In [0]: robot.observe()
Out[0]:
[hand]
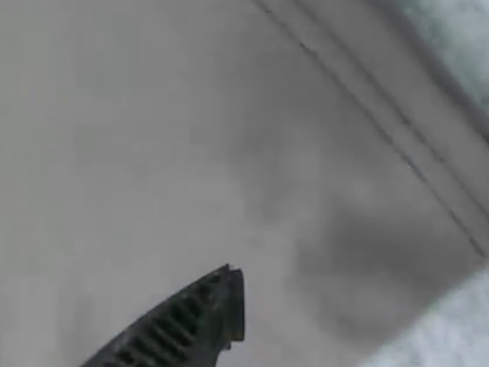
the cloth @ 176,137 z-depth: 6.2 inches
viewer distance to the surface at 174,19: 5.8 inches
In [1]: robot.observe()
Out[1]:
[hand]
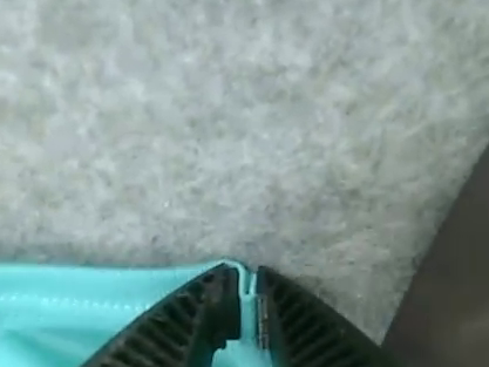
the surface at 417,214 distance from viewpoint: 4.4 inches
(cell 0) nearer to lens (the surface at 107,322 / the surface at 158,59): the surface at 158,59
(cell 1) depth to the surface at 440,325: 4.5 inches
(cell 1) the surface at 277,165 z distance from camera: 4.3 inches
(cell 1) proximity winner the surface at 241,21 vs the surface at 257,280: the surface at 241,21
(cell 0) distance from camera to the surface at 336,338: 6.7 inches
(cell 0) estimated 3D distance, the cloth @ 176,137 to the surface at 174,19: 1.3 inches
